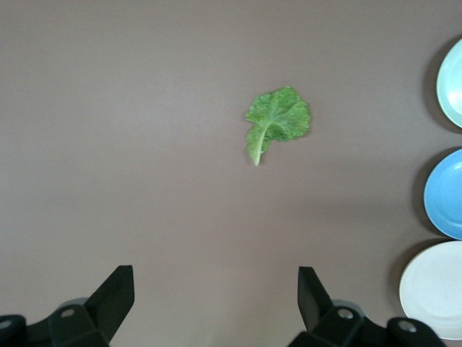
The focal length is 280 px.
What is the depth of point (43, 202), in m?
0.685
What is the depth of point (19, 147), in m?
0.668
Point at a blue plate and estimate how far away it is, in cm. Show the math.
Pixel: (443, 187)
Edges: (442, 160), (442, 232)
Size in the image = 232 - 160 = 72 px
Physical size ≈ 15.1 cm
Distance = focal length · physical size / size in the image = 280 · 15.1 / 72 = 58.7 cm
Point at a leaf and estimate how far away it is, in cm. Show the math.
Pixel: (278, 113)
Edges: (247, 137), (303, 100)
Size in the image = √((303 - 247)² + (137 - 100)²) = 67 px
Physical size ≈ 13.9 cm
Distance = focal length · physical size / size in the image = 280 · 13.9 / 67 = 58.1 cm
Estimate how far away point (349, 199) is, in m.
0.607
